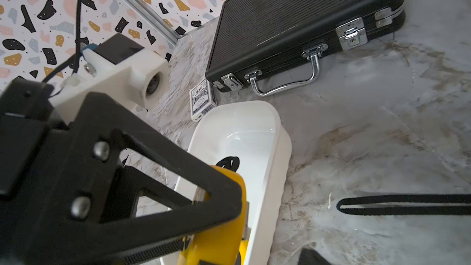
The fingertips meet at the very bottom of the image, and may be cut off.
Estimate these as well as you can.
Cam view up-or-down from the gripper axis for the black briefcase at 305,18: up
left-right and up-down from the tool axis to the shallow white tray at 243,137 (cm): right: 5.3, down: 7.0
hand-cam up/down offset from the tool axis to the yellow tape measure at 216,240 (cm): up: 0.8
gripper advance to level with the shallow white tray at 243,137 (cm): 26.9
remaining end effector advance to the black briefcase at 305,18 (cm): 26.4
